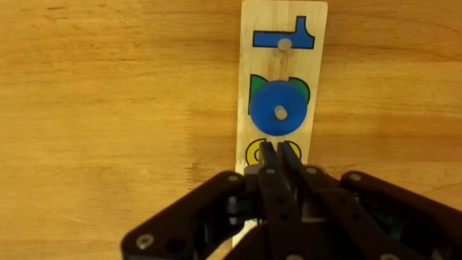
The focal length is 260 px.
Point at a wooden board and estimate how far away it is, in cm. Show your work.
Location: (260, 63)
Edge pixels: (238, 85), (317, 88)
Apparent size = √((317 - 238)² + (88 - 85)²) = 79 px
Real size ≈ 5.7 cm
Distance = focal length · real size / apparent size = 260 · 5.7 / 79 = 18.8 cm
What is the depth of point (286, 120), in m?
0.173
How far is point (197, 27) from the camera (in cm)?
18.1
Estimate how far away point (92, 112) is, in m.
0.203
